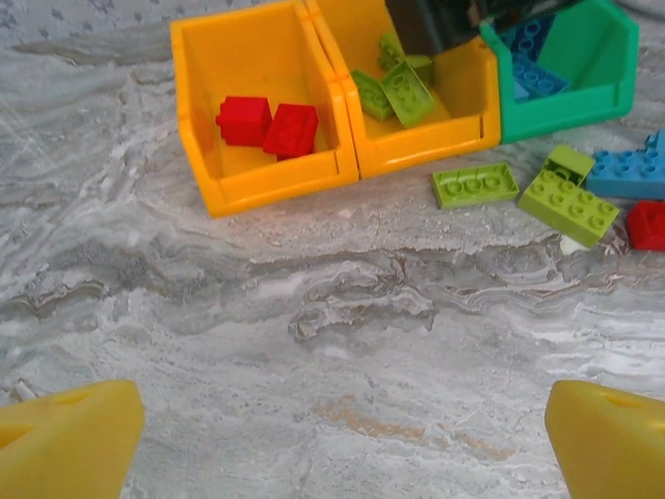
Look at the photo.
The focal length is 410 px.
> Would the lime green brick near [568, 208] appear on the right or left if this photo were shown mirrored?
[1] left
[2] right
[1]
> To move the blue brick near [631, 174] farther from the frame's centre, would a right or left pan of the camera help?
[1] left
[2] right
[1]
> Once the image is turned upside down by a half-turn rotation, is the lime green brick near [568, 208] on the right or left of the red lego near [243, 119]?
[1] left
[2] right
[1]
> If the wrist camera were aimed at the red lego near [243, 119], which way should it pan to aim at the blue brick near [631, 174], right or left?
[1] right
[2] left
[1]
